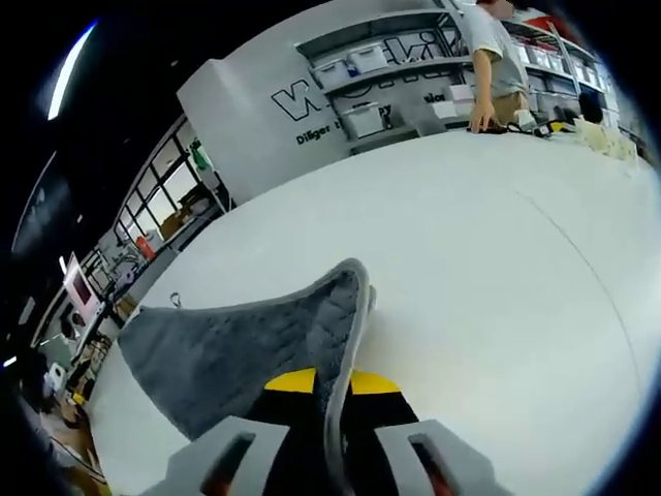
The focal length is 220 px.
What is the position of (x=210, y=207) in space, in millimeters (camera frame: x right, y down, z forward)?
(-1531, -732, 2351)

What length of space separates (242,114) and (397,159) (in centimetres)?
237.9

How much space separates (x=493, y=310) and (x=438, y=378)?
67 mm

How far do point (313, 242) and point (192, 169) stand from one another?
13.083 ft

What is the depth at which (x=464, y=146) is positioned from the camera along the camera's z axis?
1.406 ft

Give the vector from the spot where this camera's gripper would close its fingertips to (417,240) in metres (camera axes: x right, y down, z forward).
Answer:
(0.084, -0.084, 0.102)

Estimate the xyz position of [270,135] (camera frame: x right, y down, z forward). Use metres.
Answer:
(-0.711, -1.479, 2.092)

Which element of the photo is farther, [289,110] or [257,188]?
[257,188]

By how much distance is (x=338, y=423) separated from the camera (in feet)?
0.23

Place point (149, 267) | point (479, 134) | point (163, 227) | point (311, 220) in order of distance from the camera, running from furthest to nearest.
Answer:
point (163, 227) > point (149, 267) > point (479, 134) > point (311, 220)

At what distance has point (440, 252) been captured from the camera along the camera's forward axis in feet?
0.66

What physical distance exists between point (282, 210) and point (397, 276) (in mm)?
443

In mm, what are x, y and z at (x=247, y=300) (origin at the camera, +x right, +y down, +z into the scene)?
(-119, 48, 285)

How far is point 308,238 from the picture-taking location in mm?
351

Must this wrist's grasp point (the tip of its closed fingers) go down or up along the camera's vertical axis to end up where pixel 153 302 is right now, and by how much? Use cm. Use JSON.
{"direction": "down", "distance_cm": 6.8}

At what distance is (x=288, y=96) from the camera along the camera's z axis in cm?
180.3

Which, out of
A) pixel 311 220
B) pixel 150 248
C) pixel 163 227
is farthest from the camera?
pixel 163 227

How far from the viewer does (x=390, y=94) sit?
65.57 inches

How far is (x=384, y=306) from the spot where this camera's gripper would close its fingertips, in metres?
0.07

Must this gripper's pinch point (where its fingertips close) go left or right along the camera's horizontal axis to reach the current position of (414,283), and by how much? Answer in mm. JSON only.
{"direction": "right", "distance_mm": 63}

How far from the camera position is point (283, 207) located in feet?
1.92

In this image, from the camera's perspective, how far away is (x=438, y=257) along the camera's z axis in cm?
19.7

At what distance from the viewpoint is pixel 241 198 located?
2.54 m

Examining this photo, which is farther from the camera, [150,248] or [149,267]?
[150,248]

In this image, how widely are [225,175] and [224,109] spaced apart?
88.3cm

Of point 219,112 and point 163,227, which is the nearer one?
point 219,112

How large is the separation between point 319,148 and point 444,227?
2294mm
